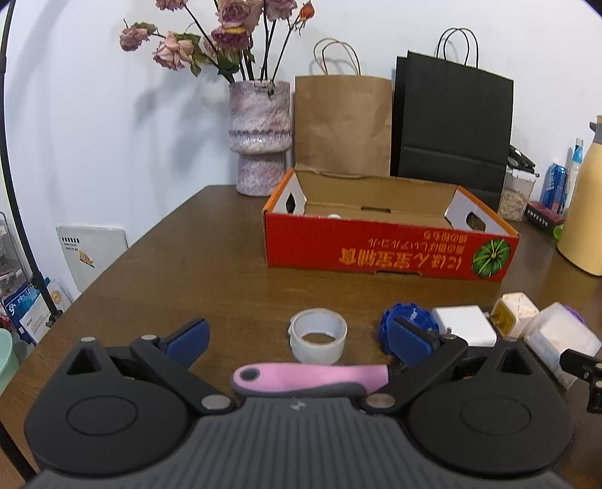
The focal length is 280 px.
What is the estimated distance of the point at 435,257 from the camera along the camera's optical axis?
305mm

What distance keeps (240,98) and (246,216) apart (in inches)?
8.99

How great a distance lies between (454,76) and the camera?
407 millimetres

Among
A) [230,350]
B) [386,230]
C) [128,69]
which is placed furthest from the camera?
[128,69]

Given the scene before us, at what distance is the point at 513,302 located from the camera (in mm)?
223

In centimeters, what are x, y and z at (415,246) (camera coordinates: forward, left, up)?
(30.1, -13.2, 0.5)

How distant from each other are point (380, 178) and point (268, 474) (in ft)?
1.66

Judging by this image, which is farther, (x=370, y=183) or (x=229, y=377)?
(x=370, y=183)

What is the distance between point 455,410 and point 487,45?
2.527 ft

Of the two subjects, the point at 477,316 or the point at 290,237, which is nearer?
the point at 477,316

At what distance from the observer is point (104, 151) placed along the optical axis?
662 mm

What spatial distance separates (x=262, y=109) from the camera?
1.552ft

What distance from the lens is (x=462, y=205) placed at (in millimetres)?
440

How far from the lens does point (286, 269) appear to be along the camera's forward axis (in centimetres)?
33.5

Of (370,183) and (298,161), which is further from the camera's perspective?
(298,161)

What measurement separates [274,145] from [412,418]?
52.7cm

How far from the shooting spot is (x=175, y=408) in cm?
5.3

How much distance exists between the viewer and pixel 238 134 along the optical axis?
0.50 metres

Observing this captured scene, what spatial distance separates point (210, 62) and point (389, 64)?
0.38 meters

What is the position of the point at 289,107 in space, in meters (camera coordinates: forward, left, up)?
(0.516, 0.021, 0.290)

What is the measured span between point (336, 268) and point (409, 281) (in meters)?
0.09

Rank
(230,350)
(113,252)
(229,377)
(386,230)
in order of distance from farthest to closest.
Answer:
(113,252) > (386,230) > (230,350) > (229,377)

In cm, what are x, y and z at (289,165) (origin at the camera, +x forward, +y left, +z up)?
(62.8, 2.3, 19.6)
